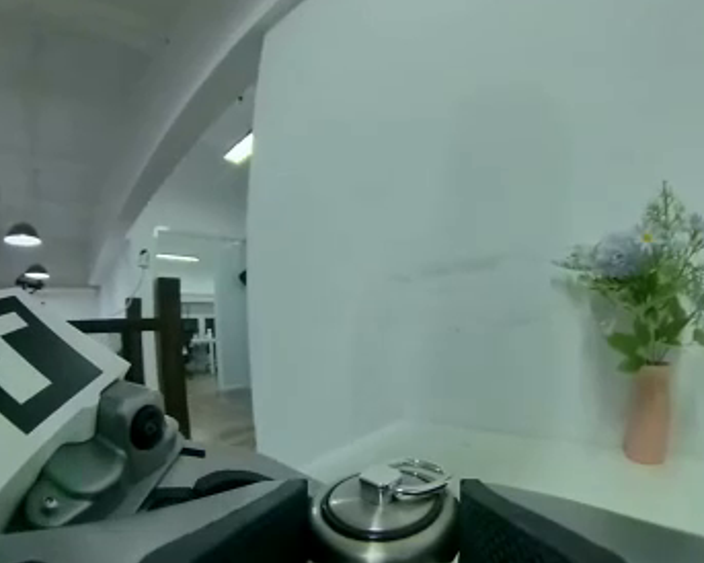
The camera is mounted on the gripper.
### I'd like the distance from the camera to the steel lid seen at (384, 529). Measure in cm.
Around 7.7 cm.

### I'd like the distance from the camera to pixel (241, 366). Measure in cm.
Around 449.2 cm.

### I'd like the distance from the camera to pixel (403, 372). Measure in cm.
Around 57.0 cm.

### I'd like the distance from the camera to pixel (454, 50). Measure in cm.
Around 55.6 cm.

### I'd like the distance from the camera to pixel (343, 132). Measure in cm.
Around 74.4 cm.

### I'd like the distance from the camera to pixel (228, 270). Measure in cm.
Around 452.2 cm.

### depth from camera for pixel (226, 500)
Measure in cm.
Around 7.6 cm.

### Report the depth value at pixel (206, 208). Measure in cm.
Around 421.9 cm.

